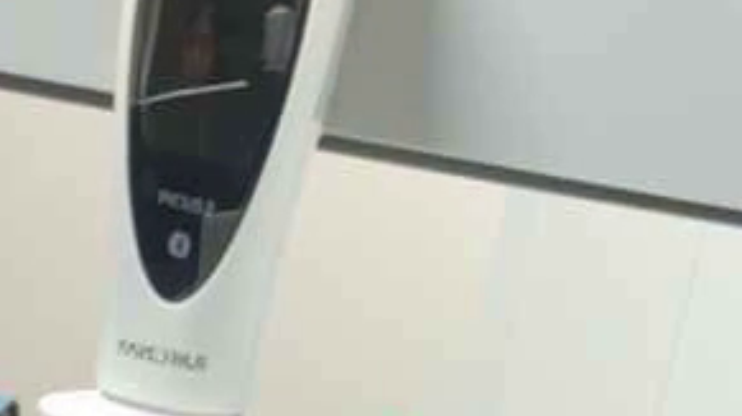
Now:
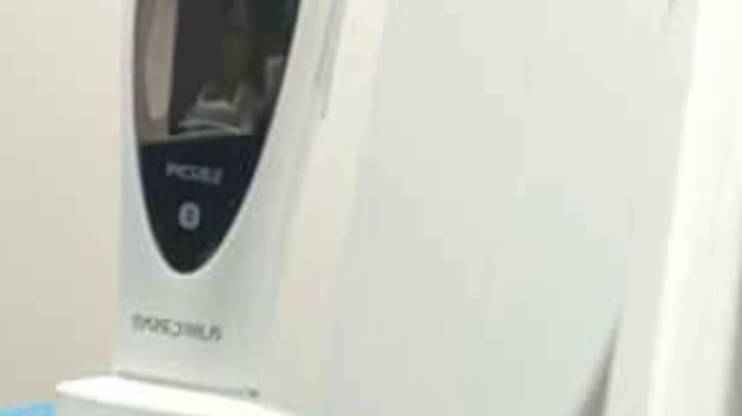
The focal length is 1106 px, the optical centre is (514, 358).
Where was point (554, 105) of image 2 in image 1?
out of view
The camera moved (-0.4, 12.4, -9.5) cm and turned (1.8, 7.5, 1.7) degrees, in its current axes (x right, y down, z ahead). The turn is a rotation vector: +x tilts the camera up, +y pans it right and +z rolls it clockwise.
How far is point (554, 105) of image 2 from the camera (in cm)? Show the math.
Same point in image 1: out of view, so can't triangulate
Estimated depth ~ 42.7 cm
